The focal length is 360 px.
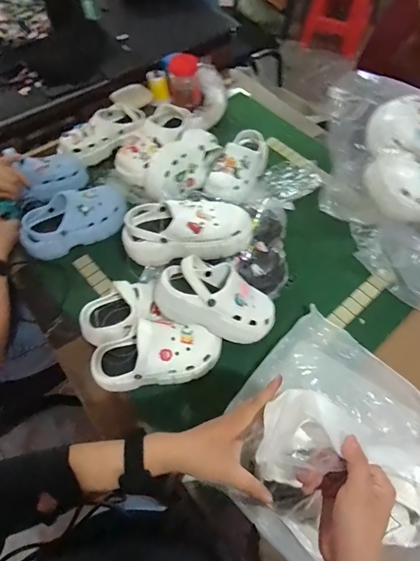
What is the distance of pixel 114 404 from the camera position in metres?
0.707

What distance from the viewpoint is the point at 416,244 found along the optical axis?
2.655 feet

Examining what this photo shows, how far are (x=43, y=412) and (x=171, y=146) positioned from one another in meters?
0.786

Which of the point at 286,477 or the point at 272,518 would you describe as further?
the point at 272,518

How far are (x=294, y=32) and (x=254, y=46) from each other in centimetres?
63.4

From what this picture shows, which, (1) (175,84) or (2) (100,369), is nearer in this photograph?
(2) (100,369)

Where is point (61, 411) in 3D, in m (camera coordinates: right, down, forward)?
(-0.417, 0.368, 0.991)

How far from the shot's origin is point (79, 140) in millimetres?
973

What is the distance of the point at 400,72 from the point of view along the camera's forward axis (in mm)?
1441

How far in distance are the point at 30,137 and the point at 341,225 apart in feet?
2.933

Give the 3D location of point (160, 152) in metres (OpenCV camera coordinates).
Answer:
(-0.122, -0.312, 0.897)

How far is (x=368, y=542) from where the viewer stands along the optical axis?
0.975 feet

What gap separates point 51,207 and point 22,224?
0.074m

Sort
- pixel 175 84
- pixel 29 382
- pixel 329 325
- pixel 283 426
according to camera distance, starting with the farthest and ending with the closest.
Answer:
pixel 175 84 → pixel 29 382 → pixel 329 325 → pixel 283 426

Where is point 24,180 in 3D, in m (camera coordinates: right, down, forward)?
(-0.441, -0.234, 0.869)

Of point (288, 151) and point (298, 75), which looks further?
point (298, 75)

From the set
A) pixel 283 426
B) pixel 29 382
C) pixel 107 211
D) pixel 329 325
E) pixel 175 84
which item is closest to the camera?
pixel 283 426

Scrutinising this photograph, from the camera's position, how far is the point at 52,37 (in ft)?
3.543

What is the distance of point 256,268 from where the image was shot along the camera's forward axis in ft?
2.510

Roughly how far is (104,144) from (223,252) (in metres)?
0.522

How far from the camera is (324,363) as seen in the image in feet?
2.300

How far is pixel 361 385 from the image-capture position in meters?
0.667

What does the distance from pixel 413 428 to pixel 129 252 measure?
635 millimetres
